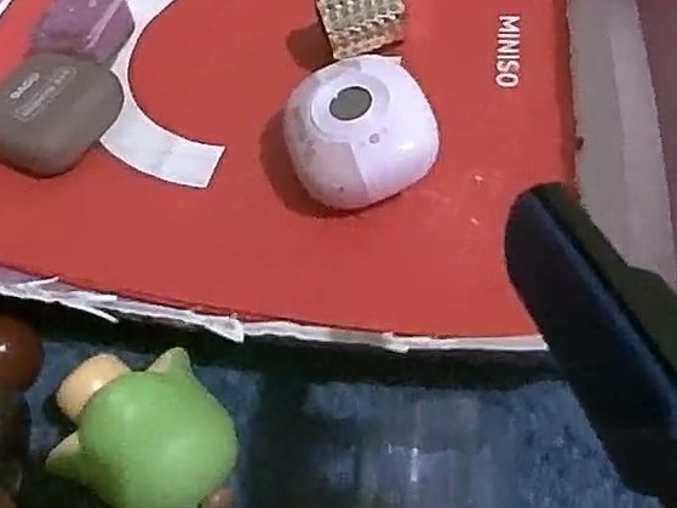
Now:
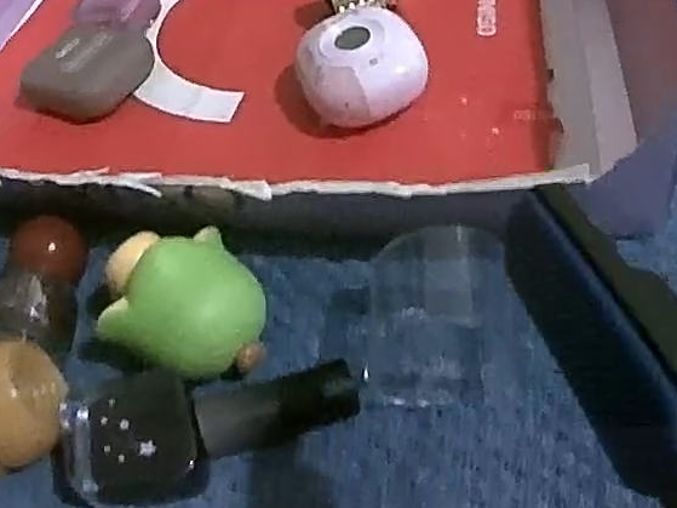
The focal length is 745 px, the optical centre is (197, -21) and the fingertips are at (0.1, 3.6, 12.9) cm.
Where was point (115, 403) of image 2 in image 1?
out of view
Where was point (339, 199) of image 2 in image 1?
[324, 344]
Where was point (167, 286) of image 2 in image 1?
[124, 429]
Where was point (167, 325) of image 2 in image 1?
[124, 470]
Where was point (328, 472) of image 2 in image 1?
out of view
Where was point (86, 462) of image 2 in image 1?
out of view
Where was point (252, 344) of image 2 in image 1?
[219, 490]
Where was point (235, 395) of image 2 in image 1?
out of view
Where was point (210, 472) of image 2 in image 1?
out of view
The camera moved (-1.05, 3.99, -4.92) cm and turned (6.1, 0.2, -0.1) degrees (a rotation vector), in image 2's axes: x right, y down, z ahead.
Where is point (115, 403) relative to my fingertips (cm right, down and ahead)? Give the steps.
Match in image 1: out of view, so can't triangulate
Depth: about 17.2 cm
Right of the camera: about -2.1 cm
Down from the camera: about 11.1 cm
Offset = (right, down, depth) - fingertips = (-2.1, 11.1, 17.2) - (0.1, 3.6, 12.9) = (-2.2, 7.5, 4.3) cm
Would closing now pinch that exact spot? no
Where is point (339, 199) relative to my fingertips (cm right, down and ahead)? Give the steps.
Match in image 1: (324, 344)
Lens distortion: too large to triangulate
Depth: about 19.6 cm
Right of the camera: about 3.9 cm
Down from the camera: about 6.1 cm
Offset = (right, down, depth) - fingertips = (3.9, 6.1, 19.6) - (0.1, 3.6, 12.9) = (3.8, 2.5, 6.7) cm
Would closing now pinch that exact spot? no
